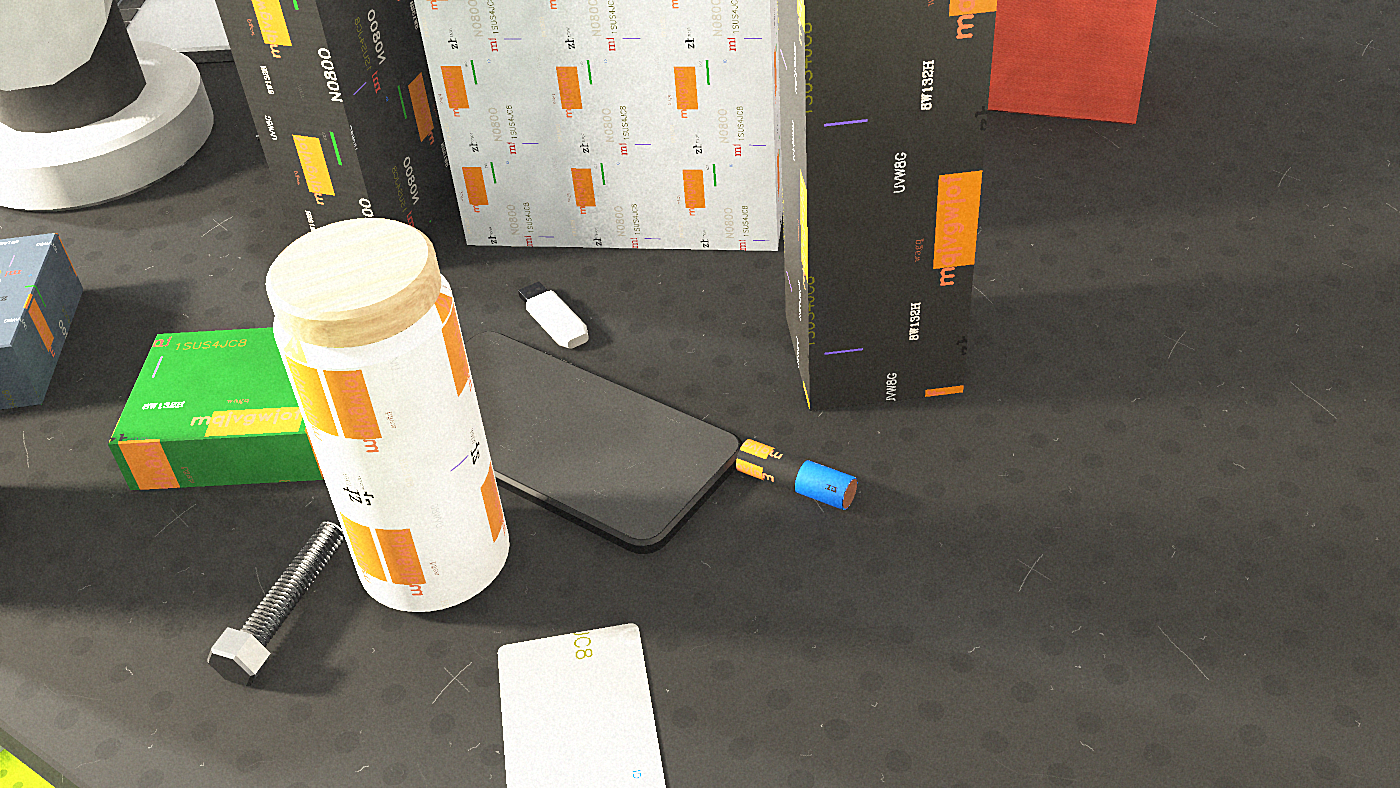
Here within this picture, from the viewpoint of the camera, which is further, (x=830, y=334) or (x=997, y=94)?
(x=997, y=94)

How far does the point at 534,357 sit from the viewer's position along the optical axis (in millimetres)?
632

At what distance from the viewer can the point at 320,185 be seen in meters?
0.676

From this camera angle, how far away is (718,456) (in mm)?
575

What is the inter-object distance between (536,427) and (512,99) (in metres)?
0.167

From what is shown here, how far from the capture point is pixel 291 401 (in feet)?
1.925

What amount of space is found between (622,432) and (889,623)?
147 mm

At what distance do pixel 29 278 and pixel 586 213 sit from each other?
0.886 ft

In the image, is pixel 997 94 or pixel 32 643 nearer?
pixel 32 643

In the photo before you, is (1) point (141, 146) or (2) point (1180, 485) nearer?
(2) point (1180, 485)

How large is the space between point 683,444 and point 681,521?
4.2 centimetres

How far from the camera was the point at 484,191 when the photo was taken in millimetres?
691

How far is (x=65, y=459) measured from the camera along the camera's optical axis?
2.008 feet

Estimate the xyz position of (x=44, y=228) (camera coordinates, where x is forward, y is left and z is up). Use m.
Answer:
(0.755, 0.364, 0.092)

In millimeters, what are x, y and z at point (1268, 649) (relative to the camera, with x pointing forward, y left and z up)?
(494, -207, -93)

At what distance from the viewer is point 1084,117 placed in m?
0.767

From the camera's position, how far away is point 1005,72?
0.764m

